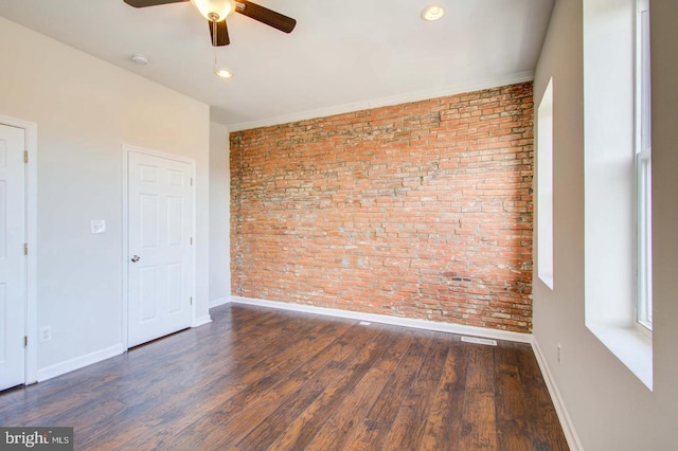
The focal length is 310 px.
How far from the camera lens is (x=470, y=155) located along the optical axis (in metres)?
3.56

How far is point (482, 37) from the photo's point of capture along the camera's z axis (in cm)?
267

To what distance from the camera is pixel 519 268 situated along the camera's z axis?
3.37m

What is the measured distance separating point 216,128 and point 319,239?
101 inches

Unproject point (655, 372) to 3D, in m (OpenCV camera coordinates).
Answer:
(0.98, 0.45, 0.95)

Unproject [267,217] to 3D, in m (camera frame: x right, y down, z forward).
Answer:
(-1.14, -0.13, 4.88)

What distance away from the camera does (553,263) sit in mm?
2352

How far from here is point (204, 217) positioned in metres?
4.07

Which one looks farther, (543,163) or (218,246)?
(218,246)

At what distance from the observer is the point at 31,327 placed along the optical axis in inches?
99.2

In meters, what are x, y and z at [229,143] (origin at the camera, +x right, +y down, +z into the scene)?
(-1.87, -1.40, 5.25)

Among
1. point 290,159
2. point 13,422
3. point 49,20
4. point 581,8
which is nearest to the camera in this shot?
point 581,8

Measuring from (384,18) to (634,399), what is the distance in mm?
2682

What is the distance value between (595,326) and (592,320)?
0.05 meters

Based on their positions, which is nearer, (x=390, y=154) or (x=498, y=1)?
(x=498, y=1)

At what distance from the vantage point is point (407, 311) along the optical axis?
391 centimetres

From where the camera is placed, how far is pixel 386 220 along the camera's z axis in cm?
402

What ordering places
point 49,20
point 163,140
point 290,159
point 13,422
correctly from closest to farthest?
1. point 13,422
2. point 49,20
3. point 163,140
4. point 290,159

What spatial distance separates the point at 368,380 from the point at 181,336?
2325mm

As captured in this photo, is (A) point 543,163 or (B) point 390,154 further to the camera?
(B) point 390,154

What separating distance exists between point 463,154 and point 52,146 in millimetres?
4035

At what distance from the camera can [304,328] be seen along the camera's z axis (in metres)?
3.85

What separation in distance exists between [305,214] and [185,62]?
2332mm
